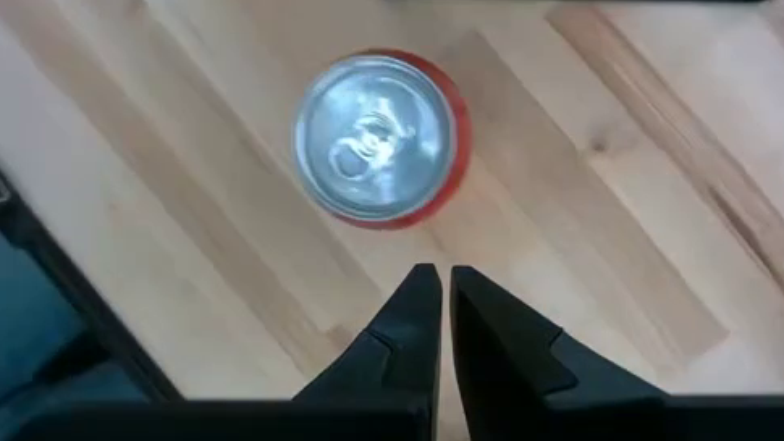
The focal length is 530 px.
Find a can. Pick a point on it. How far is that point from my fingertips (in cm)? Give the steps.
Where the fingertips would meet: pixel (456, 290), depth ≈ 10.9 cm
Can: pixel (383, 126), depth ≈ 17.3 cm
Forward = object depth - fingertip depth = 17.3 - 10.9 = 6.4 cm
Right of the fingertips ≈ -1.7 cm
Down from the fingertips ≈ -4.3 cm
Straight-line distance = √(forward² + right² + down²) = √(6.4² + (-1.7)² + (-4.3)²) = 7.9 cm
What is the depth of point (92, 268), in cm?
32.2
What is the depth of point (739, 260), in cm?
27.5
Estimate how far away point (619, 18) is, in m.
0.27
